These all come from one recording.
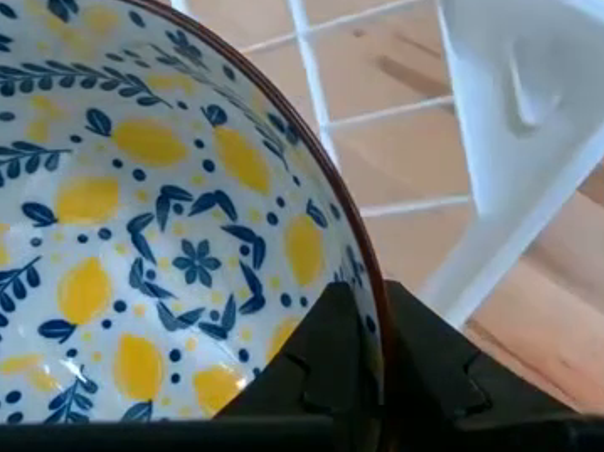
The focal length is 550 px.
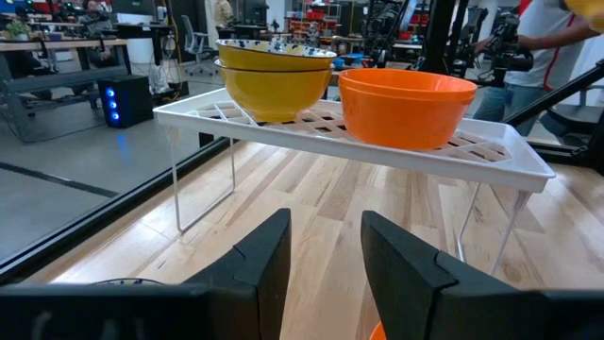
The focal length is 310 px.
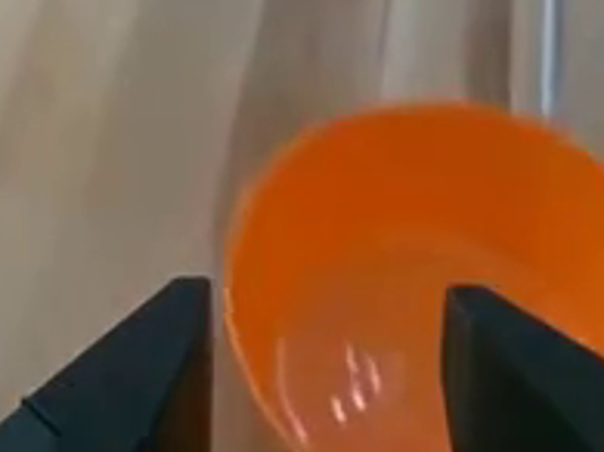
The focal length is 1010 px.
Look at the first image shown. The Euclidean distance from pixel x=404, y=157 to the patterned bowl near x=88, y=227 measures 181 millimeters.
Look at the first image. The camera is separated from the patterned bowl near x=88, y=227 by 148 millimeters.
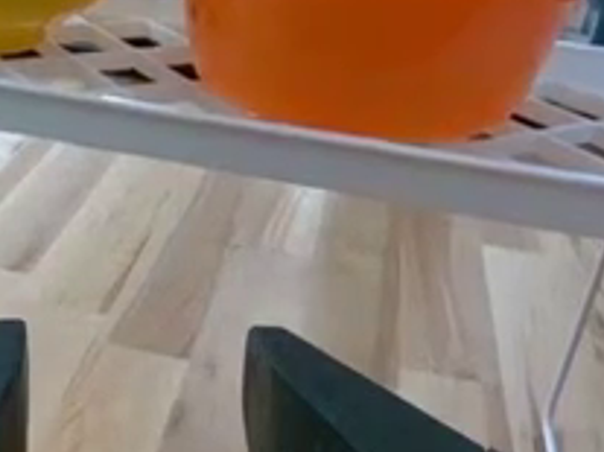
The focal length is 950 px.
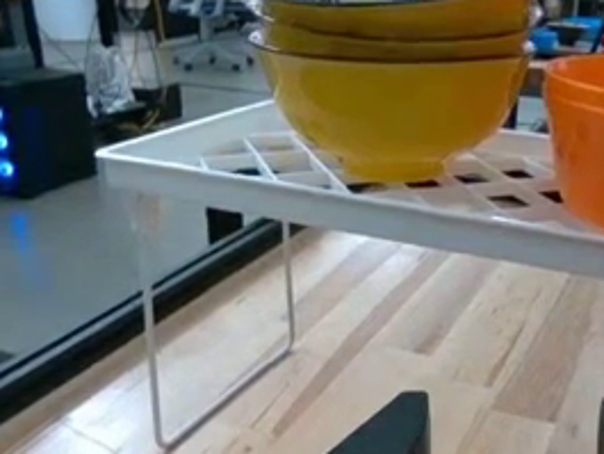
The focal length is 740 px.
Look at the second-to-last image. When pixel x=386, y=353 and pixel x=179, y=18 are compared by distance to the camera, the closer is pixel x=179, y=18.
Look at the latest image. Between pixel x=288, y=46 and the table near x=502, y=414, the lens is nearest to pixel x=288, y=46.
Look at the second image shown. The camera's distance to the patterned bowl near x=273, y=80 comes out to 275 millimeters.
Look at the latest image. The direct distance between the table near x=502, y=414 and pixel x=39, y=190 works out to 3388 millimeters.
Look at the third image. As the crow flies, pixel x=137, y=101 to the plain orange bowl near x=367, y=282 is 95 millimeters.
